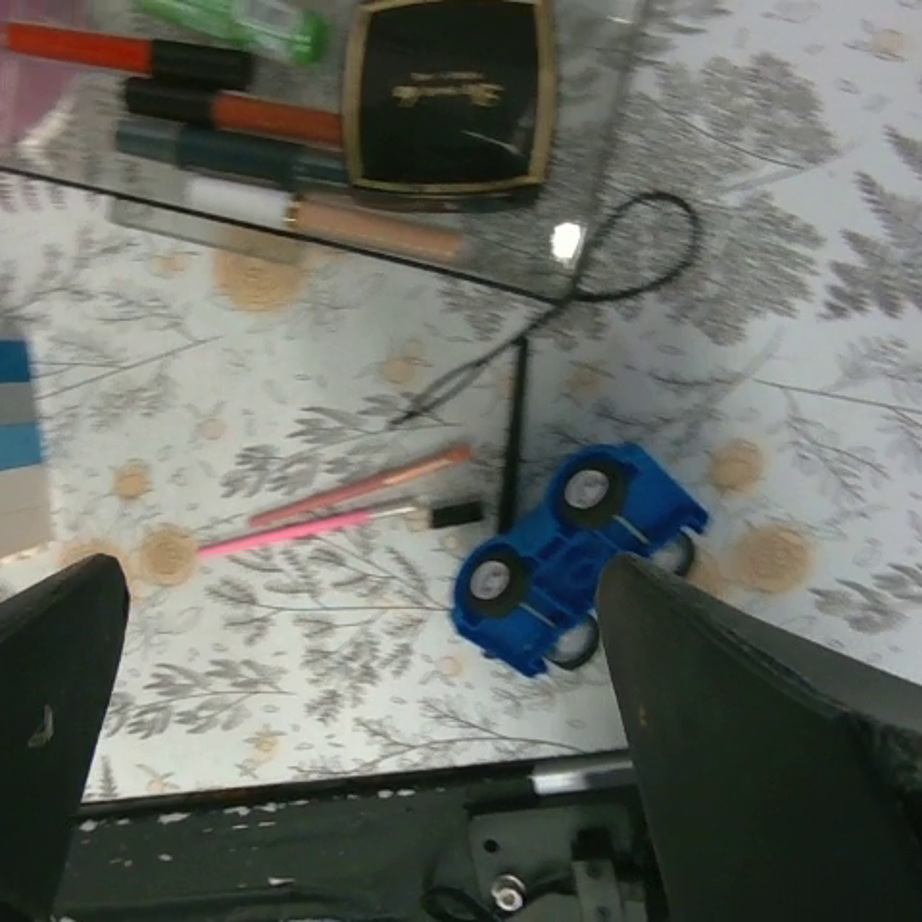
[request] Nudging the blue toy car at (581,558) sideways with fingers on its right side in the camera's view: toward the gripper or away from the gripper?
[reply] toward the gripper
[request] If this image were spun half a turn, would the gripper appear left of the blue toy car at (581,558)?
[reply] no
